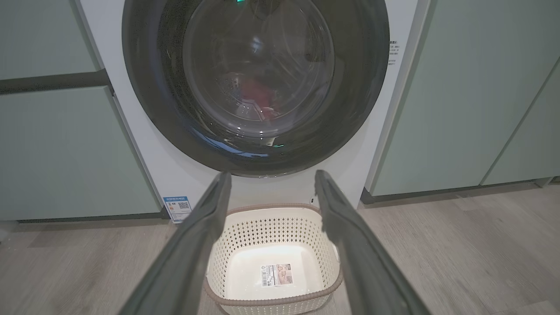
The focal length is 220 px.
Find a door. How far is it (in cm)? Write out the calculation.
Location: (144, 87)
Edge pixels: (133, 89), (381, 89)
Apparent span = 381 - 133 = 248 px
Actual span ≈ 48.3 cm
Depth = focal length × actual span / apparent span = 220 × 48.3 / 248 = 42.8 cm
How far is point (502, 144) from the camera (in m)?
0.62
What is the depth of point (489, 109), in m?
0.55
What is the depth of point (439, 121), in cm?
54.7
